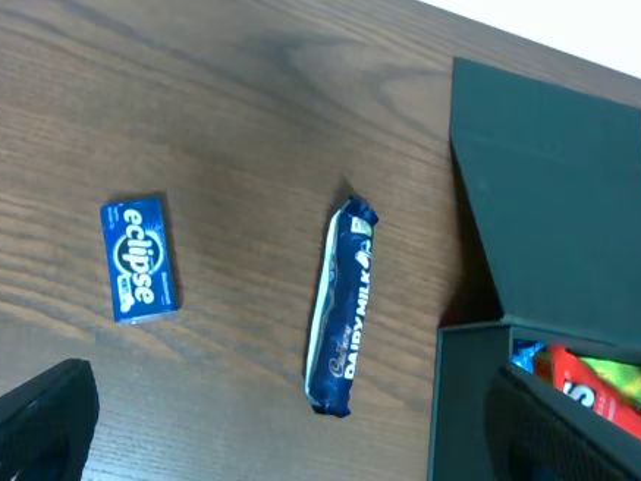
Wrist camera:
- How far away does the blue Cadbury Dairy Milk bar @ (343, 295) sit from the point where this was shot?
[1] 32cm
[2] 15cm
[3] 71cm
- 1
- how far left or right do the fingers have to go to be in line with the blue Cadbury Dairy Milk bar @ (343, 295)
[1] 4cm to the right
[2] 4cm to the left
- 1
